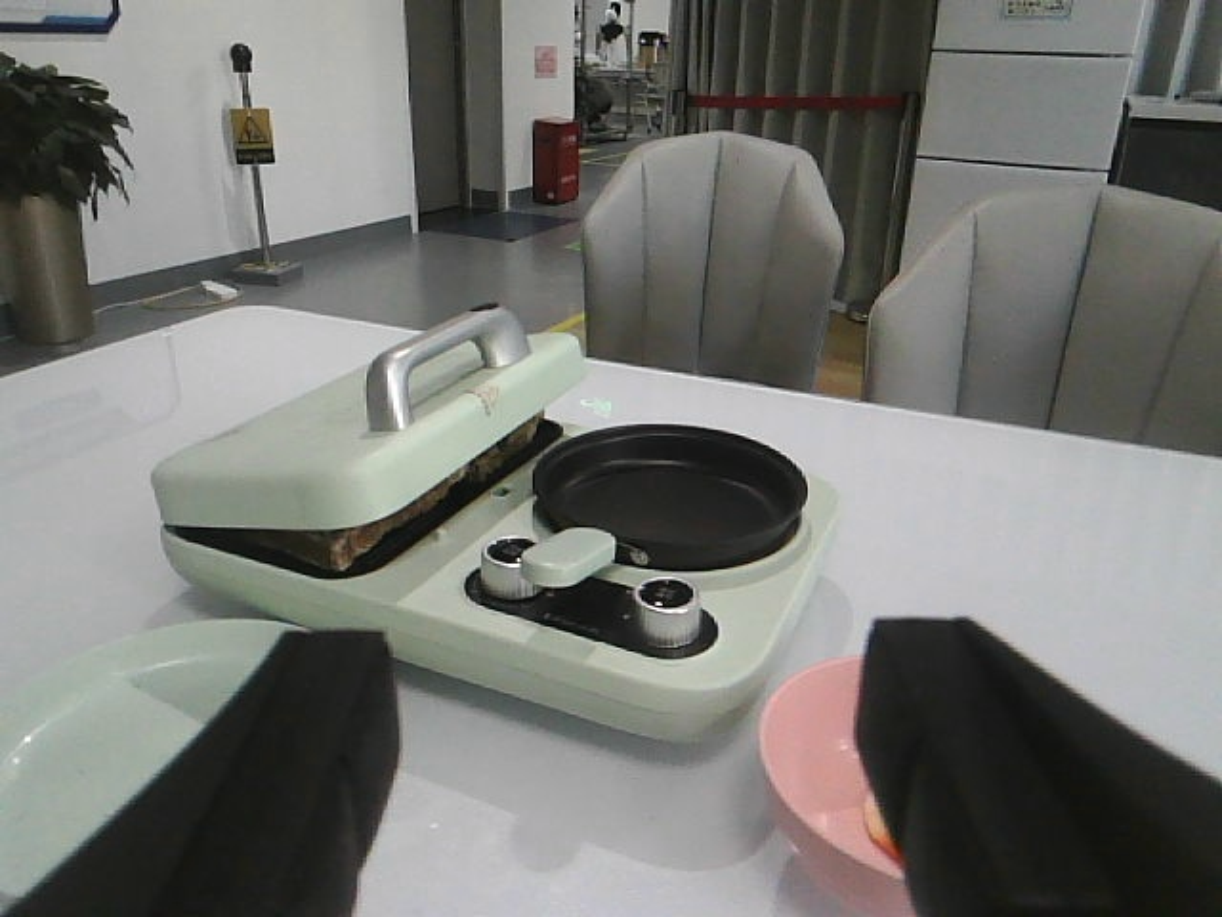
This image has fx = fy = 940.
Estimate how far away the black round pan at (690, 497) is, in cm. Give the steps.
Real size ≈ 15.7 cm
Opposite edges: (532, 481), (798, 511)
Apparent size = √((798 − 532)² + (511 − 481)²) = 268 px
Distance = focal length × real size ÷ apparent size = 940 × 15.7 ÷ 268 = 55.1 cm
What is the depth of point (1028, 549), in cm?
65.5
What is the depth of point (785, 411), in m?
0.886
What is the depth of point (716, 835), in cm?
41.3
